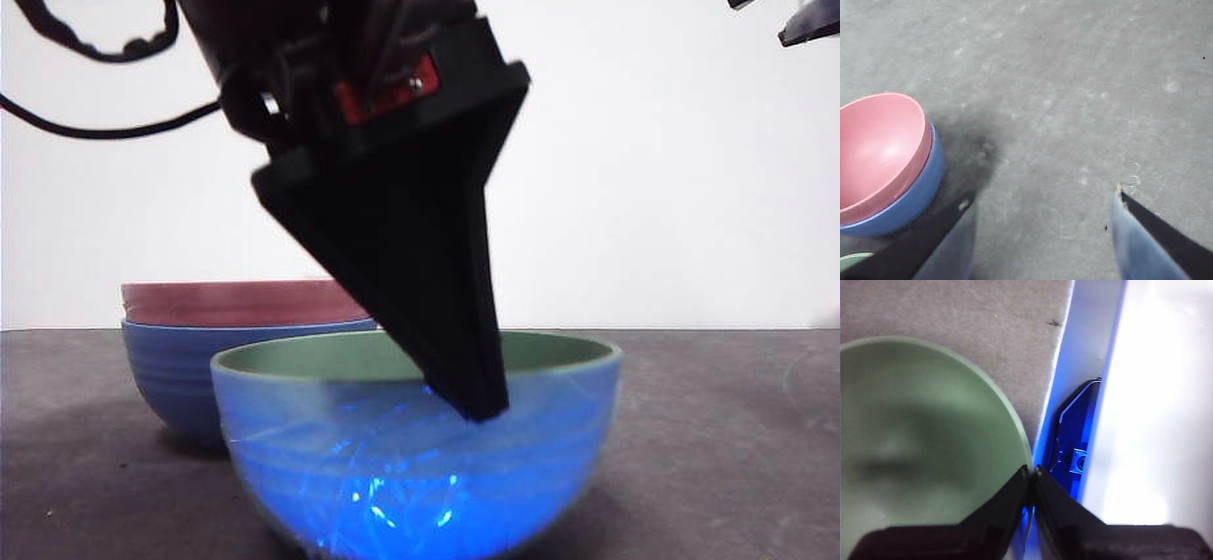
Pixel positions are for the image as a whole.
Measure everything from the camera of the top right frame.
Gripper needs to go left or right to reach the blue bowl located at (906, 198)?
Left.
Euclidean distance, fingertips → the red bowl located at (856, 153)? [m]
~0.385 metres.
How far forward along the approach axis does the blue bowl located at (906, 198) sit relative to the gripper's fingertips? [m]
~0.195 metres.
